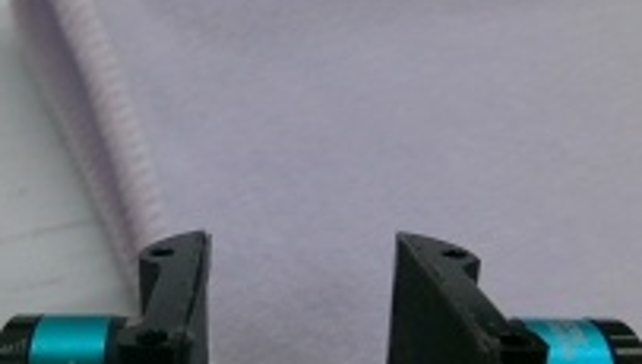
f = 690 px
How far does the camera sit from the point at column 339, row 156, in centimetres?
15.5 cm

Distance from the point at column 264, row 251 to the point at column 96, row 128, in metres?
0.041 m

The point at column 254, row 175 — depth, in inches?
5.4 in

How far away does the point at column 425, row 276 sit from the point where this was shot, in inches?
3.5 in

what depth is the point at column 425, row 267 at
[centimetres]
9.0 cm

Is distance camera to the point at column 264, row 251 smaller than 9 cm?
nope

